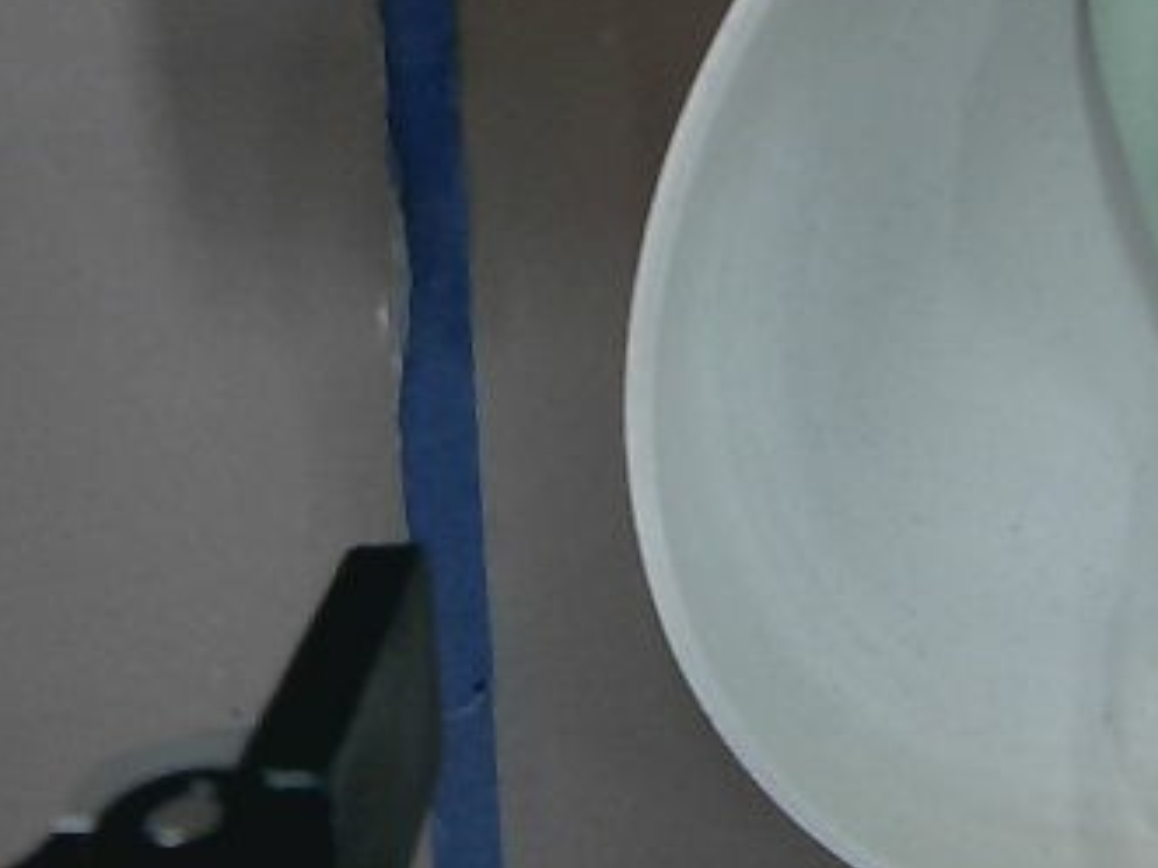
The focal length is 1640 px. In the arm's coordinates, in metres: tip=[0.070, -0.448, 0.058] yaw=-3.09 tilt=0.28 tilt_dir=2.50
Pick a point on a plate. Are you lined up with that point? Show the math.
Plate: pixel (904, 386)
Spot straight below the gripper: (767, 372)
Offset right in the picture ≈ 0.021 m
Offset up in the picture ≈ -0.009 m
Picture right, in the arm's axes = (cos(yaw), sin(yaw)) = (cos(-3.09), sin(-3.09)) = (-0.999, -0.052)
Picture up, in the arm's axes = (-sin(yaw), cos(yaw)) = (0.052, -0.999)
Move = offset right × picture right + offset up × picture up = 0.021 × (-0.999, -0.052) + (-0.009) × (0.052, -0.999) = (-0.021, 0.008) m
Target = tip + move = (0.070, -0.448) + (-0.021, 0.008) = (0.049, -0.440) m
Distance to move = √((-0.021)² + 0.008²) = 0.022 m
Lined up (within 0.02 m)? 0.022 ≥ 0.02, so no
